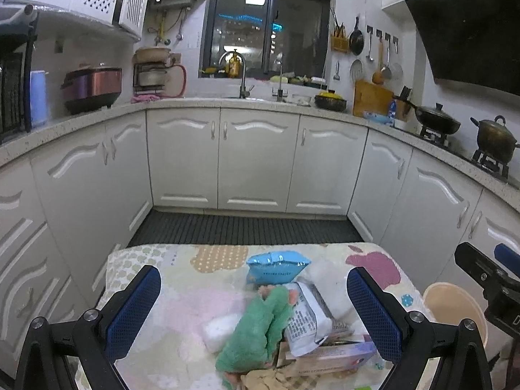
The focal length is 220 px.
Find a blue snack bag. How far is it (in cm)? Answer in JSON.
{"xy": [275, 267], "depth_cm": 28.3}
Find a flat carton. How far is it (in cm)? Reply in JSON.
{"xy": [329, 357], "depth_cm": 20.1}
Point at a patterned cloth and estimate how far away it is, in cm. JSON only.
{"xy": [170, 337], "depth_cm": 25.7}
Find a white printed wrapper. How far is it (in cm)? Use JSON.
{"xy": [308, 325], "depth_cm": 21.1}
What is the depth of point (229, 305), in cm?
32.0
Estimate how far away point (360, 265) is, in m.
0.416
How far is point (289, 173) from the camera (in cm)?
136.1
